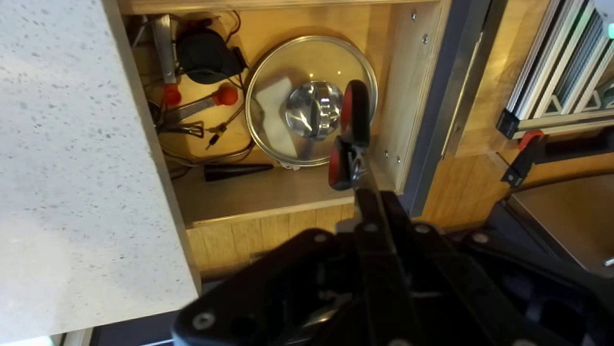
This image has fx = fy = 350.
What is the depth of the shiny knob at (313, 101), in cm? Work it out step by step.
Real span ≈ 7.6 cm
Opposite edges: (306, 138), (318, 80)
Span in the image = sqrt((318 - 306)^2 + (138 - 80)^2) = 59 px
Distance = focal length * real span / span in the image = 350 * 7.6 / 59 = 45.1 cm
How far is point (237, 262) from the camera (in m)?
1.706
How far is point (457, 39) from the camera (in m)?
0.339
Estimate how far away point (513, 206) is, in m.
1.883
